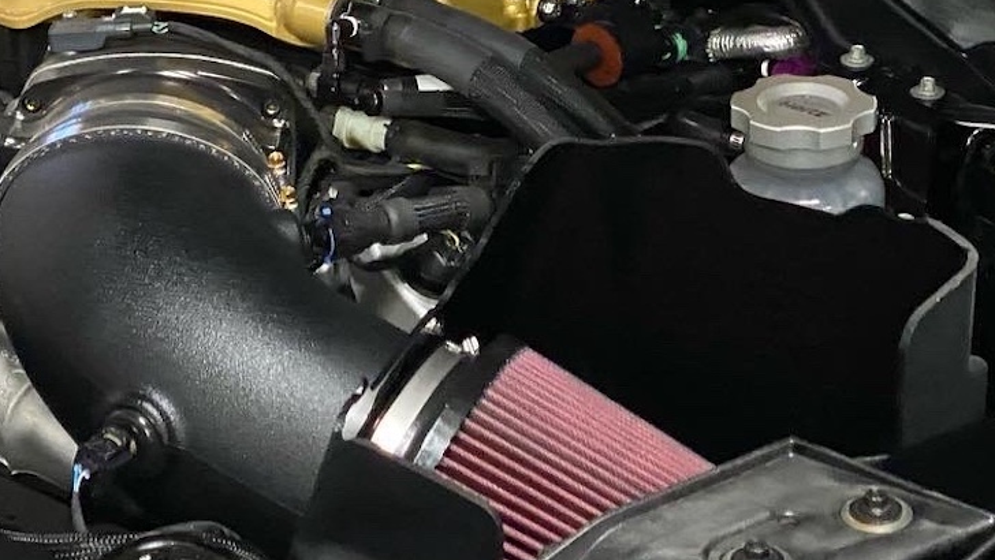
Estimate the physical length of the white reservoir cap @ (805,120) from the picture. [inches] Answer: 3.0 inches
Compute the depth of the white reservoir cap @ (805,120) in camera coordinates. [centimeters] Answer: 179.8 centimeters
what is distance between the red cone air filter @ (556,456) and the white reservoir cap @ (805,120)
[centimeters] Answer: 24.4 centimeters
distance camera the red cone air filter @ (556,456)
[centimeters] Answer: 170.0 centimeters
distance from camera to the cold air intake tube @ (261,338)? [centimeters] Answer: 178.3 centimeters
